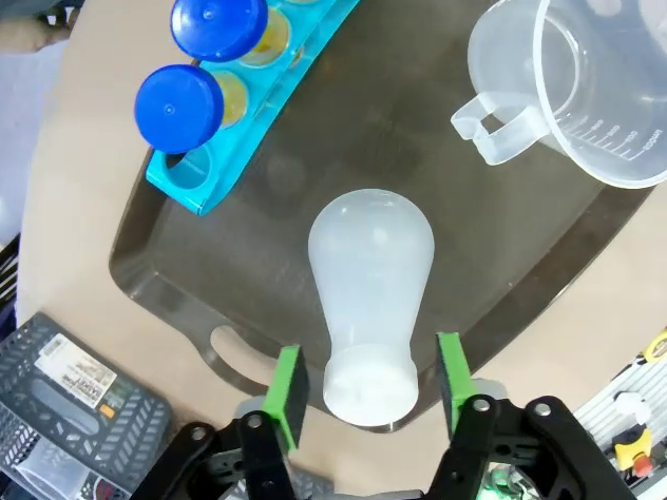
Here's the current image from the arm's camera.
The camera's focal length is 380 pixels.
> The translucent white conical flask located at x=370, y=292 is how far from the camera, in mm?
170 millimeters
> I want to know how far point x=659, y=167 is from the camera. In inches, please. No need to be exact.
5 inches
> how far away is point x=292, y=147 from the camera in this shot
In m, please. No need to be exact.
0.24 meters
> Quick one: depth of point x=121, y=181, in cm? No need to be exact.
27 centimeters
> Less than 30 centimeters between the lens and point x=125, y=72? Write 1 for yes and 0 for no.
1
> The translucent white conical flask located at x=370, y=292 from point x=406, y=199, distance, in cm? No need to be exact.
10 centimeters
